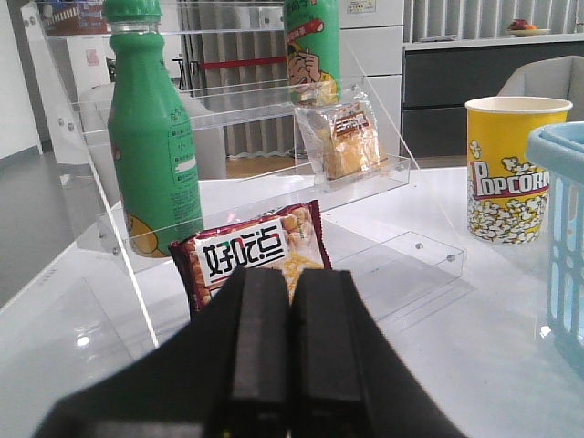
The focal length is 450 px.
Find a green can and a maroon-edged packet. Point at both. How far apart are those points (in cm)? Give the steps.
Green can: at (311, 45), depth: about 51.1 cm
Maroon-edged packet: at (251, 255), depth: about 37.0 cm
Offset across the image: about 22.9 cm
Depth offset = 51.1 - 37.0 = 14.1 cm
Distance = sqrt(offset across the image^2 + depth offset^2) = sqrt(22.9^2 + 14.1^2) = 26.9 cm
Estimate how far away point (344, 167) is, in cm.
50.0
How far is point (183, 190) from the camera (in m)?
0.373
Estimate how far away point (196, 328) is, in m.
0.086
